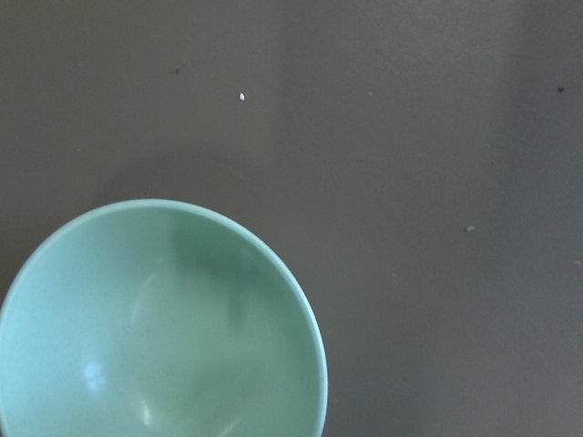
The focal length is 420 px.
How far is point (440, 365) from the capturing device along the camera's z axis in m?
0.200

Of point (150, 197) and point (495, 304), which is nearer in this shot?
point (495, 304)

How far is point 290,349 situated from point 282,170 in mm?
85

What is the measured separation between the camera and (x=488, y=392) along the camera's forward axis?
197 mm

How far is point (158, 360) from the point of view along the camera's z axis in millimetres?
214

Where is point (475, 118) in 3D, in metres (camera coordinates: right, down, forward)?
(0.085, -0.046, 0.195)

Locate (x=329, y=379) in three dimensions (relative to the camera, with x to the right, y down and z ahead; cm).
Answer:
(1.8, 8.0, 20.7)

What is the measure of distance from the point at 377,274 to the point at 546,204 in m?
0.082

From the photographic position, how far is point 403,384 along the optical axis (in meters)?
0.202

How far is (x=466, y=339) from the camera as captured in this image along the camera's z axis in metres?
0.198

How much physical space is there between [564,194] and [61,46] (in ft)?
0.855

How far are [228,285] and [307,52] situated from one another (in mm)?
121

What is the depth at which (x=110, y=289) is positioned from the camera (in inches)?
8.08

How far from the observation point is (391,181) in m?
0.201

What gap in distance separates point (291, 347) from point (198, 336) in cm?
5.1

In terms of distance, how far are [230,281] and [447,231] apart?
107 mm

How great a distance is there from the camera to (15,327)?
0.578ft

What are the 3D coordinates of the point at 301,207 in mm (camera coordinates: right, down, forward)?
(4, -5, 207)

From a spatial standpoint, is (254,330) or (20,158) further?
(20,158)

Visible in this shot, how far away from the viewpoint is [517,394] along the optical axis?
0.640 ft

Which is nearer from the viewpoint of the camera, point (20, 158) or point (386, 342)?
point (386, 342)
